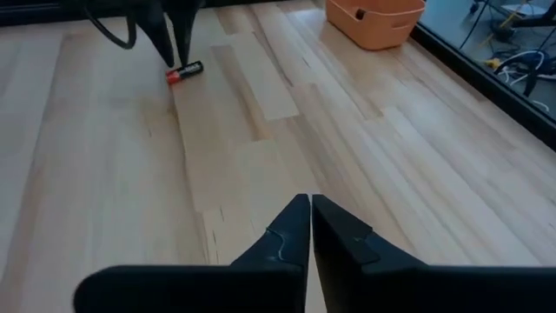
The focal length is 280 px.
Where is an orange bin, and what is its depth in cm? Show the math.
Location: (377, 22)
Opposite edges: (334, 25), (414, 25)
Apparent size = 414 - 334 = 80 px
Actual size ≈ 12.2 cm
Distance = focal length * actual size / apparent size = 280 * 12.2 / 80 = 42.7 cm
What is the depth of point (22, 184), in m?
0.248
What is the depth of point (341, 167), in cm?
28.2
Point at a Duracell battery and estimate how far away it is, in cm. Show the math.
Location: (194, 68)
Opposite edges: (166, 80), (202, 64)
Apparent size = sqrt((202 - 166)^2 + (80 - 64)^2) = 39 px
Actual size ≈ 5.0 cm
Distance = focal length * actual size / apparent size = 280 * 5.0 / 39 = 35.9 cm
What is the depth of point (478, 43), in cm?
225.3
